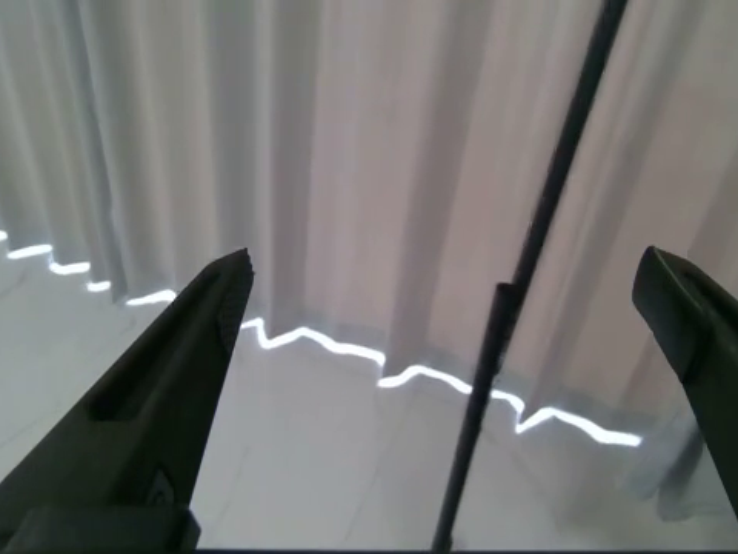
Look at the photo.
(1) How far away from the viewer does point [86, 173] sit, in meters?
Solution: 1.48 m
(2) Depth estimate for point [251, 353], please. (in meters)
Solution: 1.48 m
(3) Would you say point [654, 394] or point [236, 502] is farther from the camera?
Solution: point [654, 394]
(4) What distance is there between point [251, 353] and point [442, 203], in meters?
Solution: 0.71 m
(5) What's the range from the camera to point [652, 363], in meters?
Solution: 1.23 m
